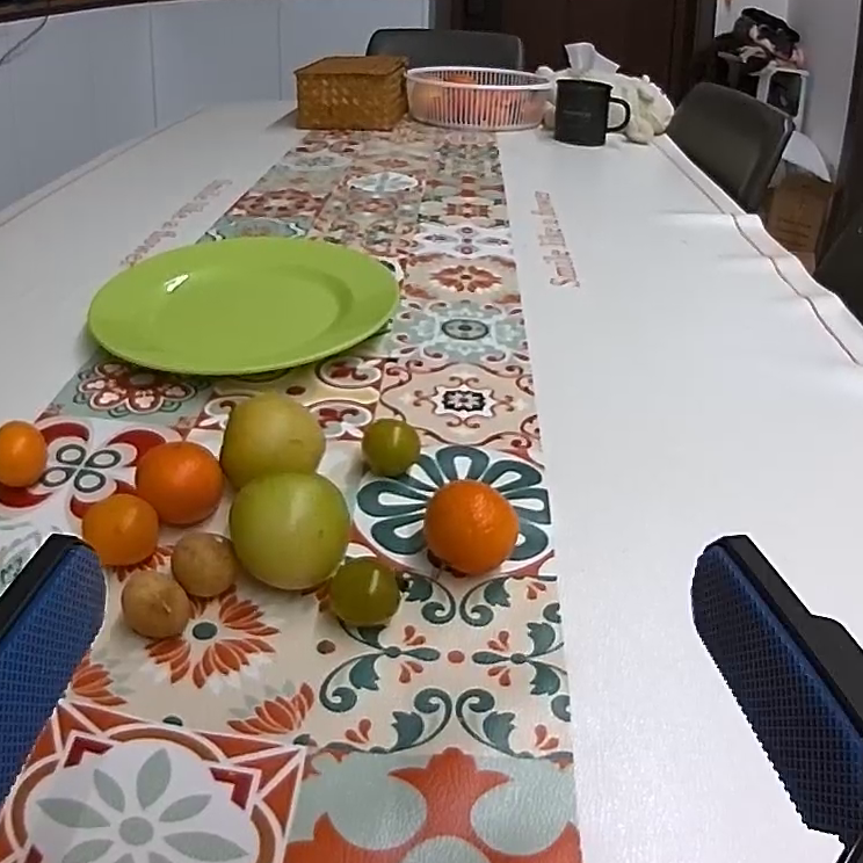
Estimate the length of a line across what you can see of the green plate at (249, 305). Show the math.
True span ≈ 21.7 cm
Opposite edges: (89, 311), (396, 300)
Apparent span = √((396 - 89)² + (311 - 300)²) = 307 px
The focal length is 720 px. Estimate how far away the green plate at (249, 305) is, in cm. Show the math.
Distance from the camera = focal length · true span / apparent span = 720 · 21.7 / 307 = 50.9 cm
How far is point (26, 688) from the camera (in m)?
0.079
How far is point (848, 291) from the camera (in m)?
0.567
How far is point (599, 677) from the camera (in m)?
0.242
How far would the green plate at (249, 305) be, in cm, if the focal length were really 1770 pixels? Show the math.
Distance from the camera = focal length · true span / apparent span = 1770 · 21.7 / 307 = 125.1 cm
